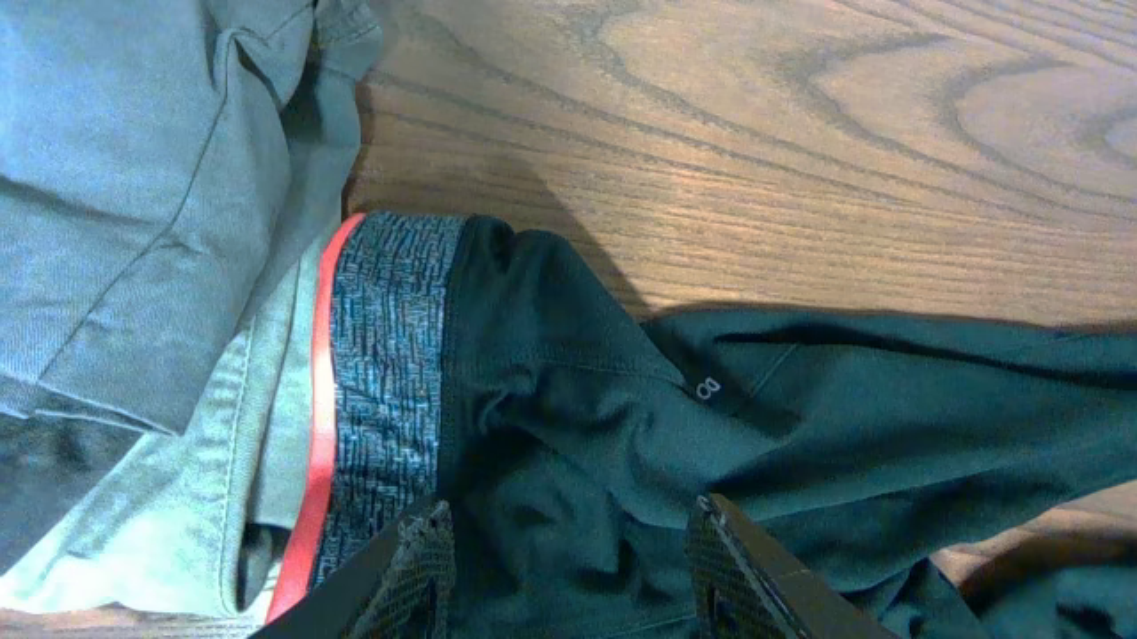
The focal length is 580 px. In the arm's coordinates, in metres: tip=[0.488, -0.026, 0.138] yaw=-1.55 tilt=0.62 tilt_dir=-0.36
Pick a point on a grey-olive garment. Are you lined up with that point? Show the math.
Grey-olive garment: at (180, 118)
Spot straight below the gripper: (483, 448)
Offset right in the picture ~ -0.089 m
Offset up in the picture ~ 0.094 m
Picture right, in the arm's axes = (cos(yaw), sin(yaw)) = (cos(-1.55), sin(-1.55)) = (0.021, -1.000)
Picture up, in the arm's axes = (-sin(yaw), cos(yaw)) = (1.000, 0.021)
Move = offset right * picture right + offset up * picture up = -0.089 * (0.021, -1.000) + 0.094 * (1.000, 0.021) = (0.092, 0.091) m
New position = tip + move = (0.488, -0.026) + (0.092, 0.091) = (0.580, 0.065) m
Distance to move = sqrt(0.092**2 + 0.091**2) = 0.129 m
Lined up (within 0.02 m)? 0.129 >= 0.02, so no
